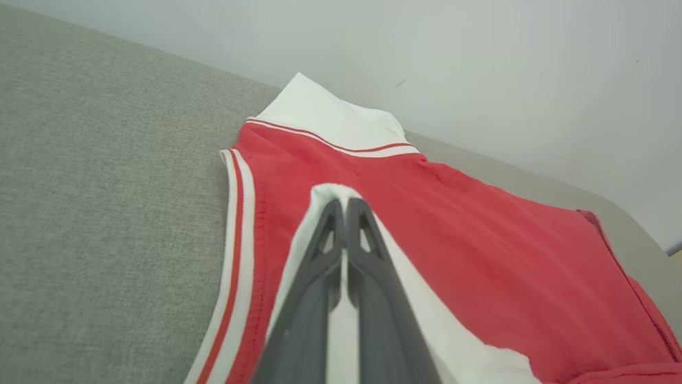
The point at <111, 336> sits 12 centimetres from the camera.
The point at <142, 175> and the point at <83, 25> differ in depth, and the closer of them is the point at <142, 175>.
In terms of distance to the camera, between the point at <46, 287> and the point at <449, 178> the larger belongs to the point at <449, 178>.
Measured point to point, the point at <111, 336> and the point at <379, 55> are 47 centimetres apart.
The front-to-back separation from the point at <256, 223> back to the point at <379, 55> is 30 centimetres.
